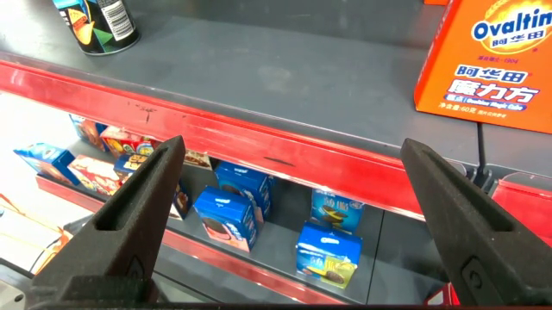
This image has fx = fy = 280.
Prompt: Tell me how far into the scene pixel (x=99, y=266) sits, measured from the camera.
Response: About 6.4 cm from the camera.

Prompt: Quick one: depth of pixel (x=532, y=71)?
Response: 17.0 cm.

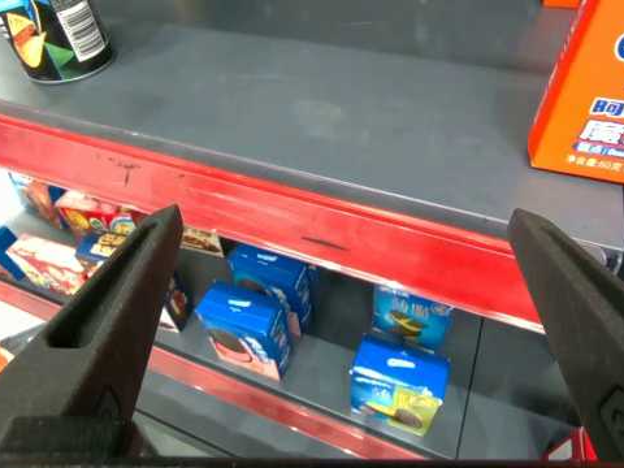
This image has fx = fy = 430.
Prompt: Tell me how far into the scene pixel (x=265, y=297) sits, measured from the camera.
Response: About 51.9 cm from the camera.

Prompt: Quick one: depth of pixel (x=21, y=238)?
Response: 66.3 cm.

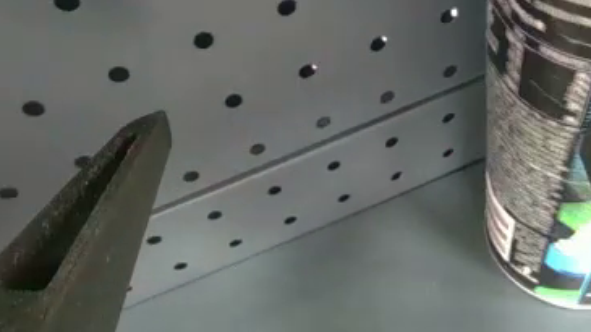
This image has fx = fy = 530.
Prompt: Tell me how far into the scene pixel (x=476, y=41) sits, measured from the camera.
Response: About 18.0 cm from the camera.

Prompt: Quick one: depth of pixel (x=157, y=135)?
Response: 12.1 cm.

